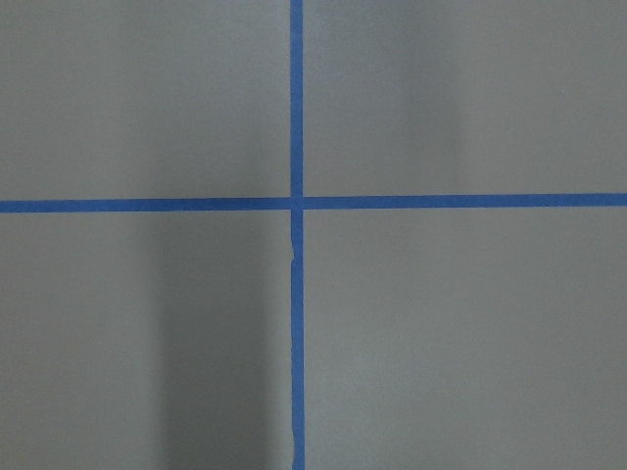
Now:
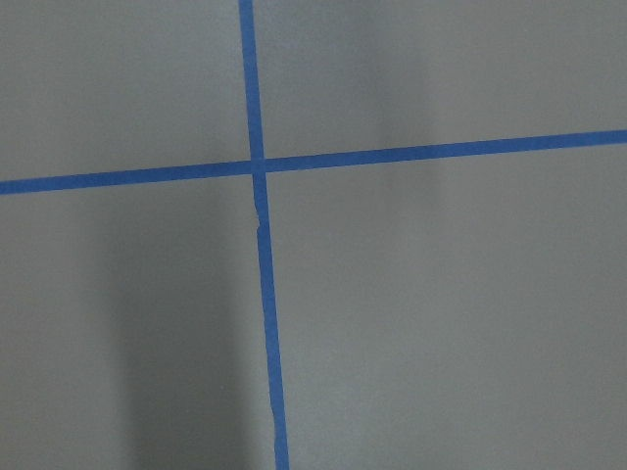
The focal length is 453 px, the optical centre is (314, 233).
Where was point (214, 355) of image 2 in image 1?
[242, 376]
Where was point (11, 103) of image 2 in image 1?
[76, 129]
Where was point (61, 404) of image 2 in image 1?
[100, 408]
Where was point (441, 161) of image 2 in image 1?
[470, 210]
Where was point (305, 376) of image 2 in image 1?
[325, 403]
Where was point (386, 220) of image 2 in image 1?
[413, 263]
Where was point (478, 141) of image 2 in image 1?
[507, 194]
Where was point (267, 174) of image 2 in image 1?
[305, 211]
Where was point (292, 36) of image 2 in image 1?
[338, 84]
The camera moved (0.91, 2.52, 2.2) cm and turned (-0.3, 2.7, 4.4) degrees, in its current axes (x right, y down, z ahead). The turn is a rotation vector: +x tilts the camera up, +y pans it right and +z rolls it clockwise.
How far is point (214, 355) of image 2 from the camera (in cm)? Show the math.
Match in image 1: (242, 376)
Lens distortion: small
Corrected for the turn = (242, 376) rotated by (0.3, -2.7, -4.4) degrees = (231, 380)
Disparity in y = 380 - 355 = 25 px
Pixels from centre = 380 - 233 = 147 px
Depth = (focal length · move down - pixels from centre · move ahead) / disparity = (453 · 2.52 - 147 · 2.2) / 25 = (1141.56 - 323.4) / 25 = 818.16 / 25 = 32.7 cm
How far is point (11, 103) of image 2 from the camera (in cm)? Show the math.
Match in image 1: (76, 129)
Lens distortion: small
Corrected for the turn = (76, 129) rotated by (0.3, -2.7, -4.4) degrees = (40, 144)
Disparity in y = 144 - 103 = 41 px
Pixels from centre = 144 - 233 = -89 px
Depth = (focal length · move down - pixels from centre · move ahead) / disparity = (453 · 2.52 - (-89) · 2.2) / 41 = (1141.56 - (-195.8)) / 41 = 1337.36 / 41 = 32.6 cm
